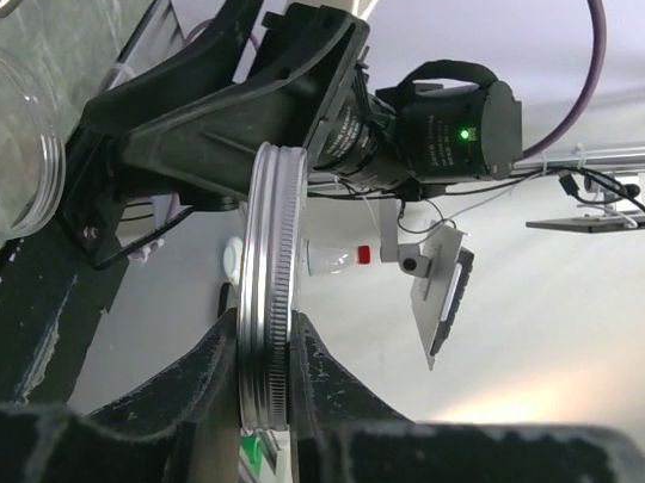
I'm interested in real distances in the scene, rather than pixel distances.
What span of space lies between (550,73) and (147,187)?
2.054ft

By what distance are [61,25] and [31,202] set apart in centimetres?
16.5

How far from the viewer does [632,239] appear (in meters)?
1.232

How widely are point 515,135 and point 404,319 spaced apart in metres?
1.252

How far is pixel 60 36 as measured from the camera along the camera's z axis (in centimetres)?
42.0

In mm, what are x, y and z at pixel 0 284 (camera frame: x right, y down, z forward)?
(-216, 29, 329)

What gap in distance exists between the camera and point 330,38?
24.1 centimetres

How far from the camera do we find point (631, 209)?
27.06 inches

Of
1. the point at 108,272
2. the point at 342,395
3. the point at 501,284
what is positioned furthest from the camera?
the point at 501,284

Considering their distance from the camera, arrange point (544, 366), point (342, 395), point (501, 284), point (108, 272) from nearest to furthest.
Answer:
1. point (342, 395)
2. point (108, 272)
3. point (501, 284)
4. point (544, 366)

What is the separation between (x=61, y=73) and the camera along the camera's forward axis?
419 millimetres

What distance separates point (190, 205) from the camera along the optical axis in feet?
1.492

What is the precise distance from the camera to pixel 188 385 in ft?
0.281

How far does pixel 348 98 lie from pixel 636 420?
2312 millimetres

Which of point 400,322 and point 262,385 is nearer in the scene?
point 262,385

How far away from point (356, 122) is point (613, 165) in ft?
2.092

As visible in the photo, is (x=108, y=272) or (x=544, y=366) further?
(x=544, y=366)

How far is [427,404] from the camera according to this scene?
196.4 centimetres

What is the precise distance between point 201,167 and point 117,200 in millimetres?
268

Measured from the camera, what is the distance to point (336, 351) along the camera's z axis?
5.539ft

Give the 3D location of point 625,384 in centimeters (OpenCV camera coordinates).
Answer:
(104.9, 50.0, 182.9)

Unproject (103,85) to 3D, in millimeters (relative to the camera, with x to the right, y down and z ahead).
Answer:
(-211, -150, 486)

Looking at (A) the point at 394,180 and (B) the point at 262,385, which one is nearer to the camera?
(B) the point at 262,385
